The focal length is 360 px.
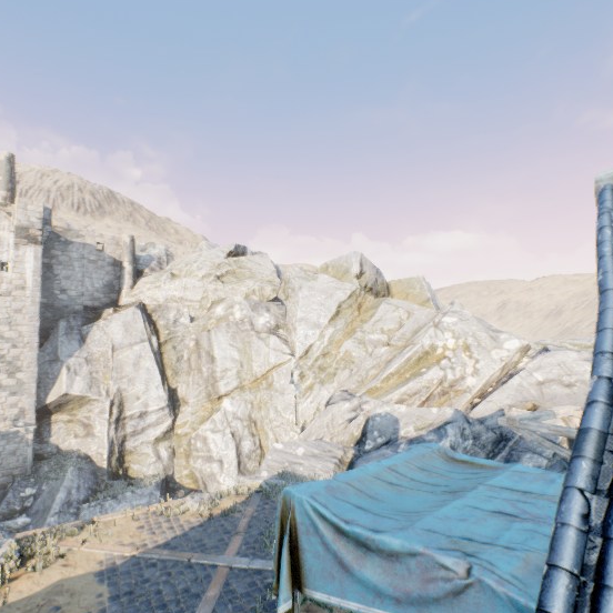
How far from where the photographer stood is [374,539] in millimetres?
3264

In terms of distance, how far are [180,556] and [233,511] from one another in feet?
7.87

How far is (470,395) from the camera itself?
16.3 metres

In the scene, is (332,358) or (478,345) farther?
(332,358)

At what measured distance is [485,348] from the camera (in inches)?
697

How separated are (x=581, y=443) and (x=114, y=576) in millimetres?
9174

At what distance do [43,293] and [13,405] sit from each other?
8.40m

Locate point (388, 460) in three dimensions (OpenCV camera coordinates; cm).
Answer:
(122, 234, 533)

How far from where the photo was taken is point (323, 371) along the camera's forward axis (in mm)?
23023

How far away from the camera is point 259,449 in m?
21.1

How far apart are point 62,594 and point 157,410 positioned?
727 inches

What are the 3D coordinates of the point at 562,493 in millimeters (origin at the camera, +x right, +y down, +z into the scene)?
(1372, 1012, 1931)

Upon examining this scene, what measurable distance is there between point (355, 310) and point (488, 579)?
23922 mm

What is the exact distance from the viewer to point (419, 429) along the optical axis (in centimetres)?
1477

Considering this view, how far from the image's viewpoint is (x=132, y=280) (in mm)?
29381

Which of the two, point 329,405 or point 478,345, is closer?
point 478,345

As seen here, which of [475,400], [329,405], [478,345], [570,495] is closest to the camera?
[570,495]

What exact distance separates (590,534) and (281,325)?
2433 centimetres

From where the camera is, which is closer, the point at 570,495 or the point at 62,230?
the point at 570,495

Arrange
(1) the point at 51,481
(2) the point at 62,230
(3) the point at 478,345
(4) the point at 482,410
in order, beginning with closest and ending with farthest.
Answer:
(4) the point at 482,410 → (3) the point at 478,345 → (1) the point at 51,481 → (2) the point at 62,230

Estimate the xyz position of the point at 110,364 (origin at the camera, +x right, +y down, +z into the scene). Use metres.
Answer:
(-14.32, 4.31, 25.10)

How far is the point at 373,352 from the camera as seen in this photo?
874 inches

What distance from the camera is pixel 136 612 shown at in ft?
20.4
